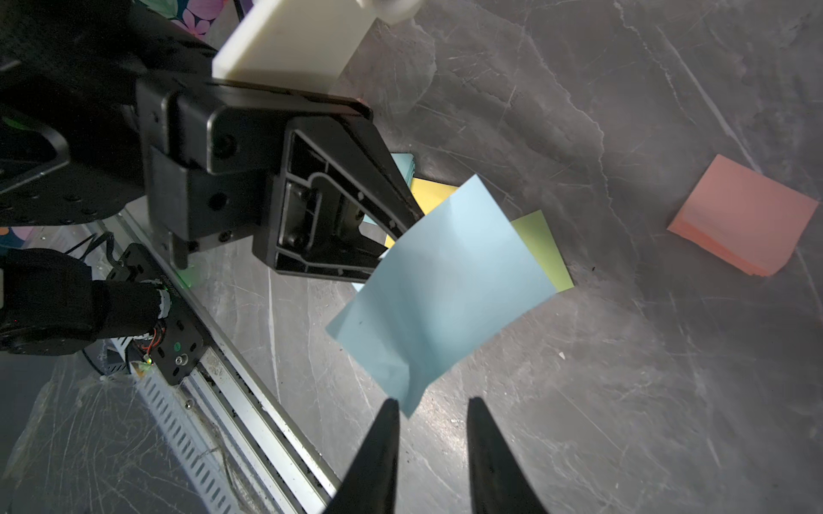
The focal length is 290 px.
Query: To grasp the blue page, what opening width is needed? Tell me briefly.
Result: The blue page: about 5.0 cm.
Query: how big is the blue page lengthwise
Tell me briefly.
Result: Best guess, 7.8 cm.
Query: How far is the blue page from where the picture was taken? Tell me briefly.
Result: 11.7 cm from the camera.
